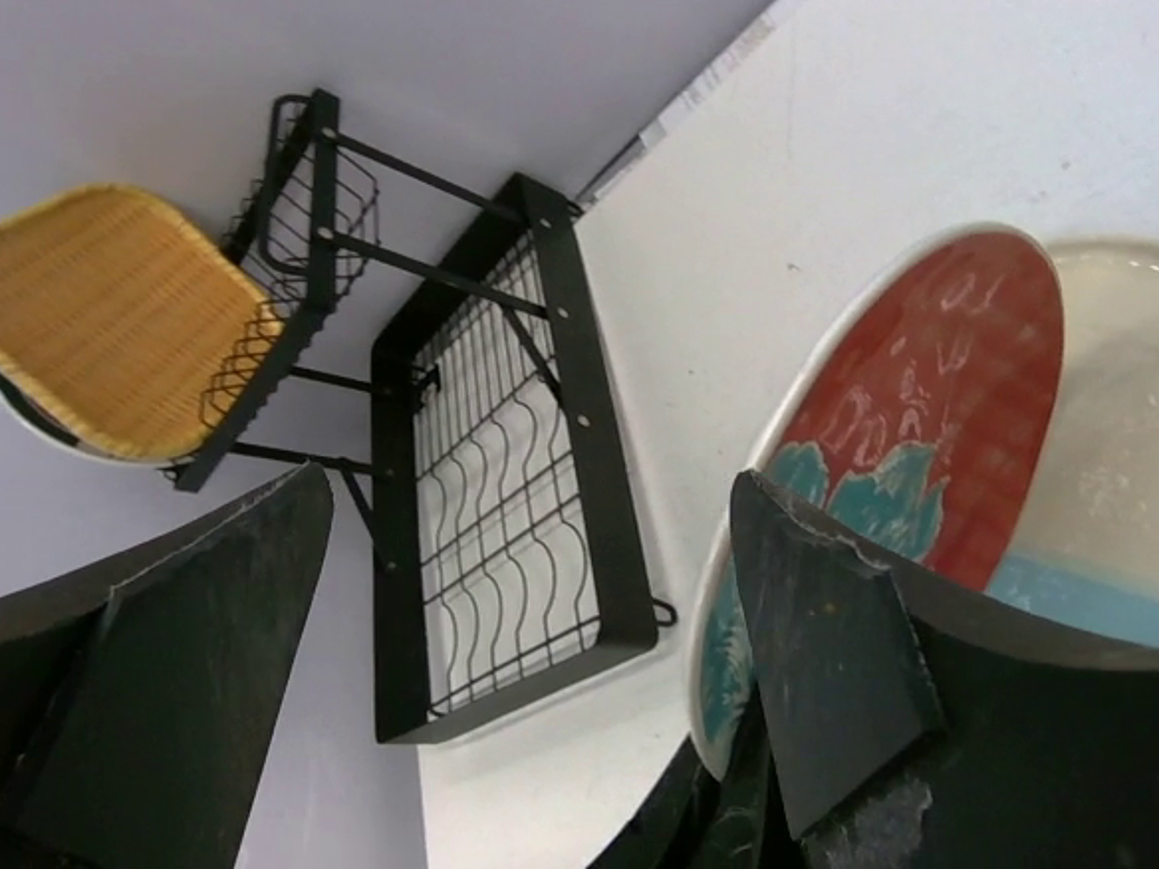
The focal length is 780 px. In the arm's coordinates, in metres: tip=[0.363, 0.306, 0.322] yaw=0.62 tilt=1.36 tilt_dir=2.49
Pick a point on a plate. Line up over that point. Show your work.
Plate: pixel (907, 427)
Going straight down, the gripper lands at: (1114, 585)
Error right in the image ~ -0.008 m
Error up in the image ~ 0.044 m
Image right, in the arm's axes = (cos(yaw), sin(yaw)) = (cos(0.62), sin(0.62)) = (0.814, 0.581)
Image up, in the arm's axes = (-sin(yaw), cos(yaw)) = (-0.581, 0.814)
Move = error right * image right + error up * image up = -0.008 * (0.814, 0.581) + 0.044 * (-0.581, 0.814) = (-0.032, 0.031) m
New position = tip + move = (0.363, 0.306) + (-0.032, 0.031) = (0.331, 0.337) m
Length of the move = sqrt((-0.032)**2 + 0.031**2) = 0.045 m
Lined up before moving (within 0.02 m)? 0.045 >= 0.02, so no
